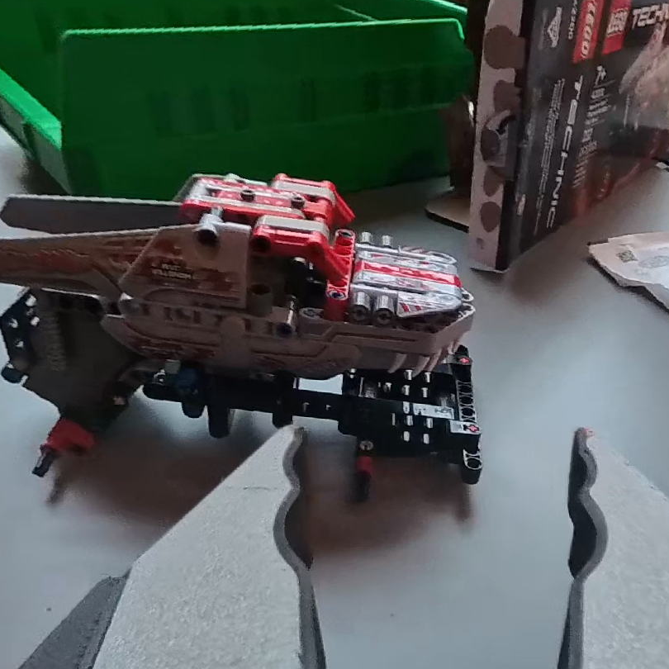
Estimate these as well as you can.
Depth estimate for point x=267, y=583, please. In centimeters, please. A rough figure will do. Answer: 9 centimeters.
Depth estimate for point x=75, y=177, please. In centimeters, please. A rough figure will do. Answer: 42 centimeters.
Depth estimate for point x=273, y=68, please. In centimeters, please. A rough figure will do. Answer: 44 centimeters.
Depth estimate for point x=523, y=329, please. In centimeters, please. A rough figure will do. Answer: 36 centimeters.
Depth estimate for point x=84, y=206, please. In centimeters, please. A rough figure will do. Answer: 27 centimeters.
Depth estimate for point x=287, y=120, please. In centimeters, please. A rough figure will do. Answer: 46 centimeters.
